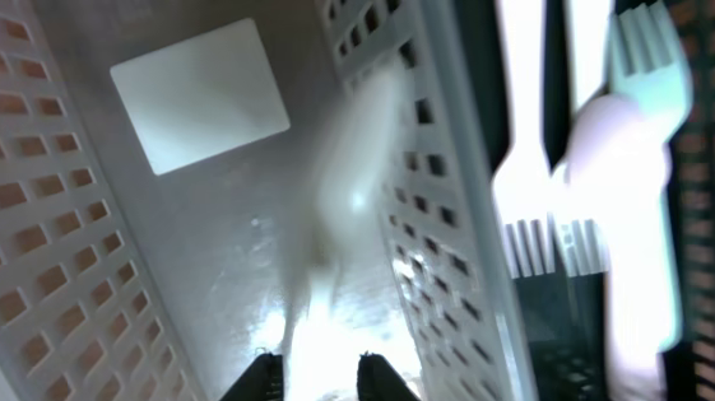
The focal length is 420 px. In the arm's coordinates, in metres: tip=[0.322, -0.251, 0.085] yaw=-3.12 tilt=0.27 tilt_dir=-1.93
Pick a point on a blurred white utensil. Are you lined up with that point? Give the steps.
Blurred white utensil: pixel (343, 191)
Going straight down, the gripper lands at: (292, 264)
Gap right in the image ≈ 0.021 m
Gap up in the image ≈ 0.034 m
Image right, in the arm's axes = (cos(yaw), sin(yaw)) = (cos(-3.12), sin(-3.12)) = (-1.000, -0.022)
Image up, in the arm's axes = (-sin(yaw), cos(yaw)) = (0.022, -1.000)
Move = gap right * image right + gap up * image up = 0.021 * (-1.000, -0.022) + 0.034 * (0.022, -1.000) = (-0.020, -0.034) m
Target = tip + move = (0.322, -0.251) + (-0.020, -0.034) = (0.302, -0.285) m
Length of the move = sqrt((-0.020)^2 + (-0.034)^2) = 0.039 m
Lined up (within 0.02 m)? 0.039 >= 0.02, so no
